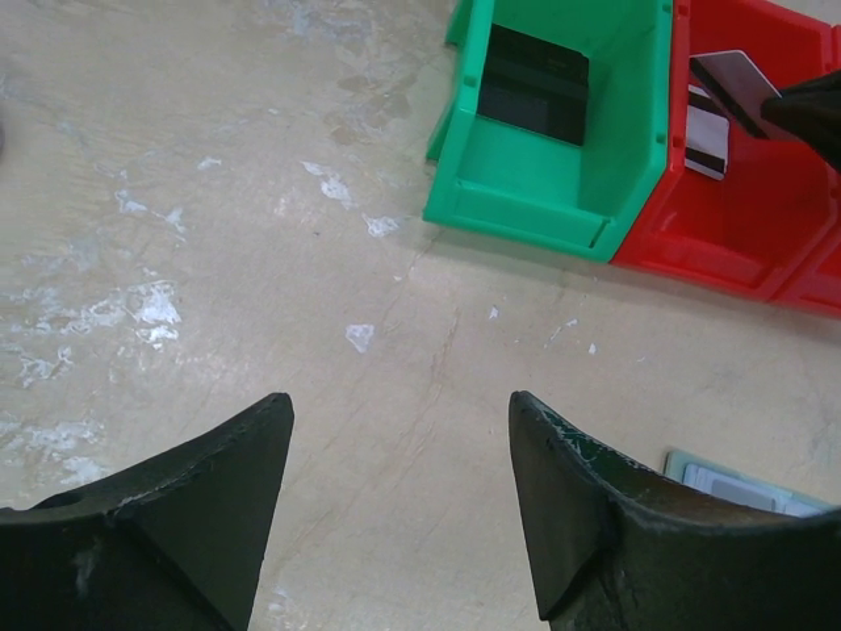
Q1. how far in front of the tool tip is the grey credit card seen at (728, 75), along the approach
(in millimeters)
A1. ~219 millimetres

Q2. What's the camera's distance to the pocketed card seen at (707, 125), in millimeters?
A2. ~382 millimetres

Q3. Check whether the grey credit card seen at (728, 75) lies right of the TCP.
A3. yes

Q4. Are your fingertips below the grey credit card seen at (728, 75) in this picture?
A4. yes

